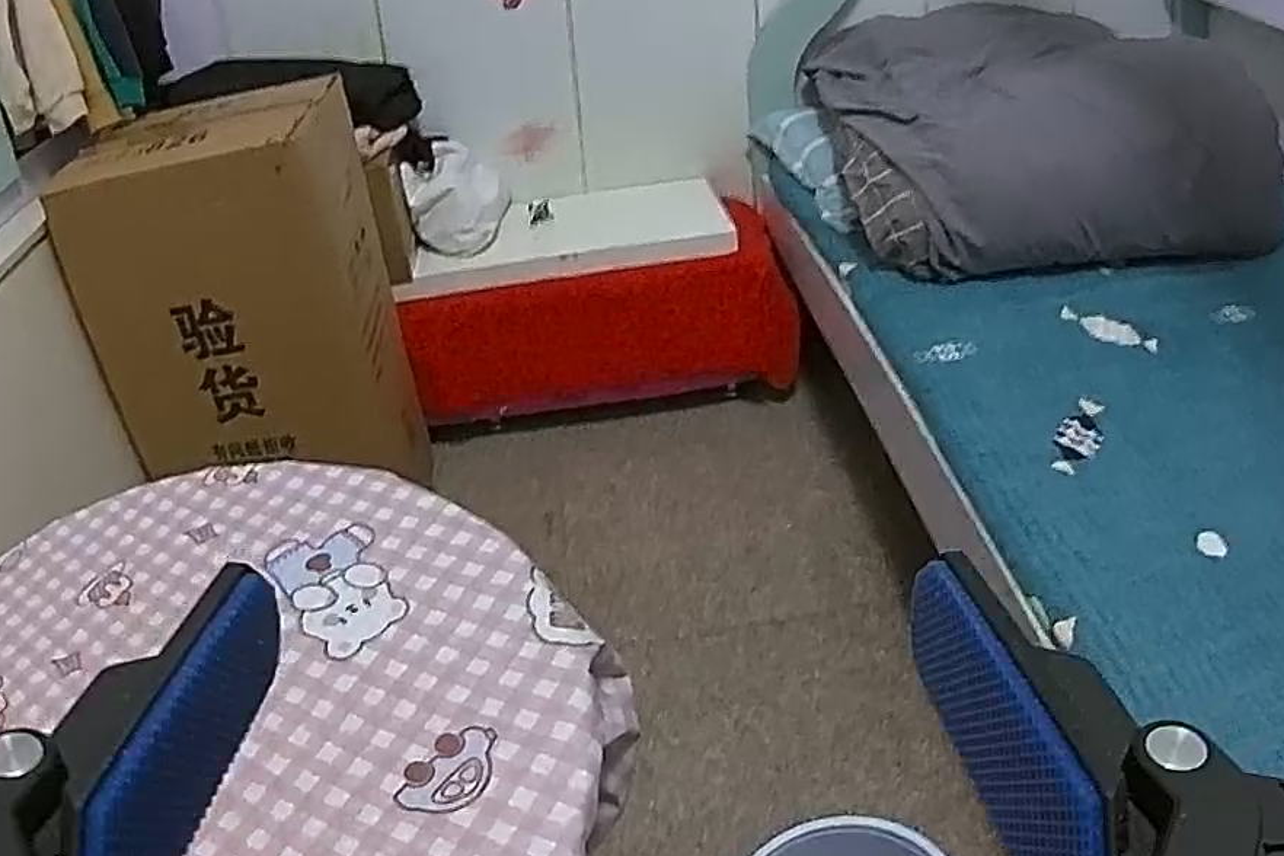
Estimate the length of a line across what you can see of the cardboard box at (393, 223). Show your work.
True size ≈ 24.9 cm
Edge pixels: (377, 157), (408, 281)
Apparent size = √((408 - 377)² + (281 - 157)²) = 128 px
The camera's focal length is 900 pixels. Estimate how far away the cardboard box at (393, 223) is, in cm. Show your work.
Distance = focal length · true size / apparent size = 900 · 24.9 / 128 = 175.1 cm
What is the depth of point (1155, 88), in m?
1.31
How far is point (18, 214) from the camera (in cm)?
124.8
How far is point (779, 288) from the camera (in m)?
1.74
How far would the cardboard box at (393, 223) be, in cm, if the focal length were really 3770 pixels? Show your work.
Distance = focal length · true size / apparent size = 3770 · 24.9 / 128 = 733.4 cm
